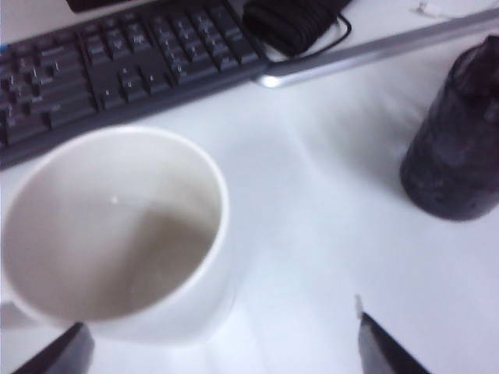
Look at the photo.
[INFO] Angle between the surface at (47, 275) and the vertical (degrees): 6
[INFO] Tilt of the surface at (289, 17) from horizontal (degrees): 16
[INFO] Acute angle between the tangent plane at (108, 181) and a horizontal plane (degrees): 86
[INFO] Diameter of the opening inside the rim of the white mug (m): 0.08
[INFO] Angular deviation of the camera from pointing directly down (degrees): 30
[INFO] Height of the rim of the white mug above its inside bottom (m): 0.11
